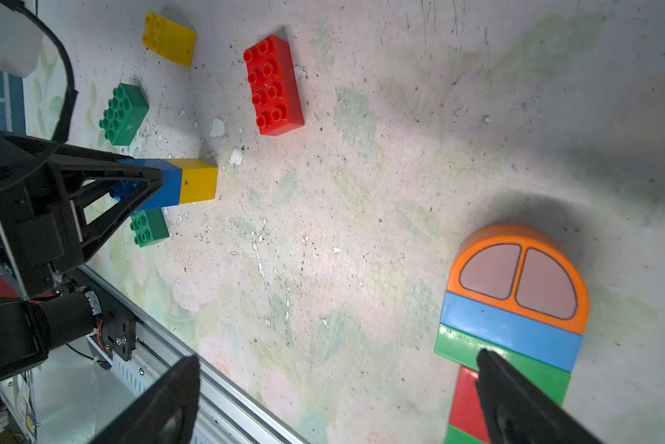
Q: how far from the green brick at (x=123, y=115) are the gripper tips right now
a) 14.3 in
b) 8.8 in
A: a
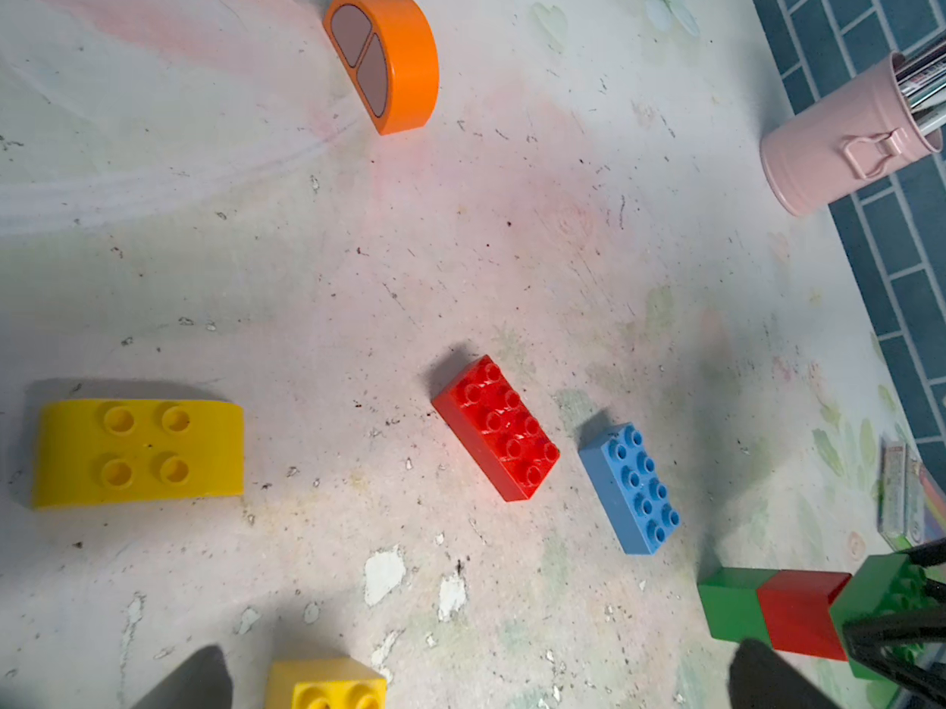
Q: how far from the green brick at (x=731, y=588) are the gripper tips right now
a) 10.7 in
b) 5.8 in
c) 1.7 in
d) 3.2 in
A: a
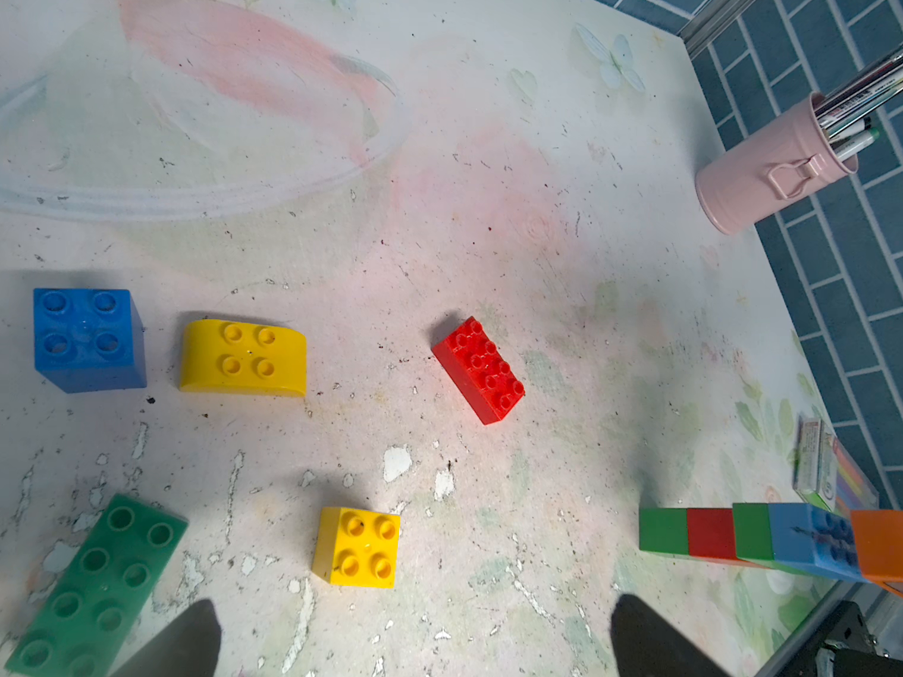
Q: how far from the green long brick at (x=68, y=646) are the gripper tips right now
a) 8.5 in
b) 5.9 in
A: b
